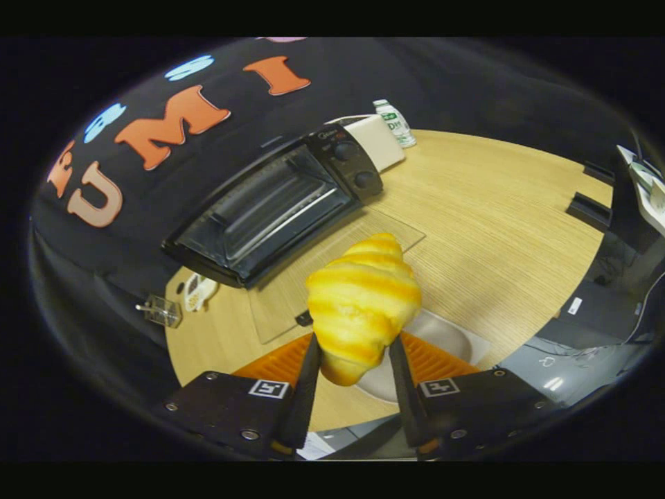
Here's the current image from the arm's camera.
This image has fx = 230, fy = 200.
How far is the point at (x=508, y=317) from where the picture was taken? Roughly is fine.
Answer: From the viewpoint of this photo, the point at (x=508, y=317) is 18 centimeters away.
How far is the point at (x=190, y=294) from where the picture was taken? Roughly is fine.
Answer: From the viewpoint of this photo, the point at (x=190, y=294) is 55 centimeters away.
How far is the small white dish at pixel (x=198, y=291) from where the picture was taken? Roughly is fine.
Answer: From the viewpoint of this photo, the small white dish at pixel (x=198, y=291) is 53 centimeters away.
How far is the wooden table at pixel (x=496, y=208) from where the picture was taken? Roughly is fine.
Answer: From the viewpoint of this photo, the wooden table at pixel (x=496, y=208) is 26 centimeters away.
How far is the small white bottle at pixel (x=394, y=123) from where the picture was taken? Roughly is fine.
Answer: From the viewpoint of this photo, the small white bottle at pixel (x=394, y=123) is 43 centimeters away.
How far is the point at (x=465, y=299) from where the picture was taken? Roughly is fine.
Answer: From the viewpoint of this photo, the point at (x=465, y=299) is 22 centimeters away.
